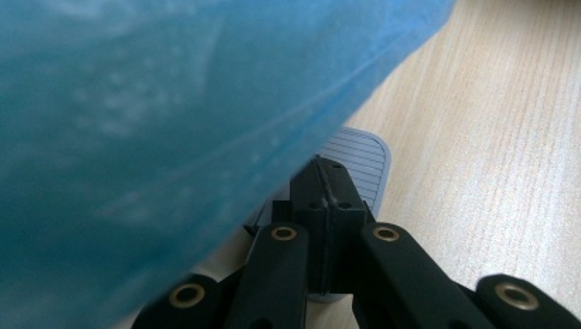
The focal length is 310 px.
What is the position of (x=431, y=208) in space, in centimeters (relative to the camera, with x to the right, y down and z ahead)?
(5.4, 1.7, 11.7)

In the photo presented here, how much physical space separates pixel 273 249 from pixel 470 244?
8.1cm

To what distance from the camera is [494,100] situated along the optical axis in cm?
13.4

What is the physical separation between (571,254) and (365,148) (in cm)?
7.7

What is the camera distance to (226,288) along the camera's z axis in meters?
0.06

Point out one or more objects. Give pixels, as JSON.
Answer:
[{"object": "blue-tinted bag", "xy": [130, 100]}]

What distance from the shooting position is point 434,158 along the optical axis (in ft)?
0.41

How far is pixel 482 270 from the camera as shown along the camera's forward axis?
10.3 cm

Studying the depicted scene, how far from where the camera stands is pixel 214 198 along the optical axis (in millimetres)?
99

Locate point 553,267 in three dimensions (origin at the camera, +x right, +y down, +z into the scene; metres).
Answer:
(0.085, 0.034, 0.099)

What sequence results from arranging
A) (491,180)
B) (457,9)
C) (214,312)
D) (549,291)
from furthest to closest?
(457,9), (491,180), (549,291), (214,312)

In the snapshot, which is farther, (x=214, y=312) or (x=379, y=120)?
(x=379, y=120)

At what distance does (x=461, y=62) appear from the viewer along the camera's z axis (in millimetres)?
148

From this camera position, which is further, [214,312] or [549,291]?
[549,291]

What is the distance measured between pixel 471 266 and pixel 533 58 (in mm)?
105

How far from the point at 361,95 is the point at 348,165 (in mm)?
37

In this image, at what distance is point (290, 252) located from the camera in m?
0.06

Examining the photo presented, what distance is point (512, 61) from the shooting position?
5.62 inches
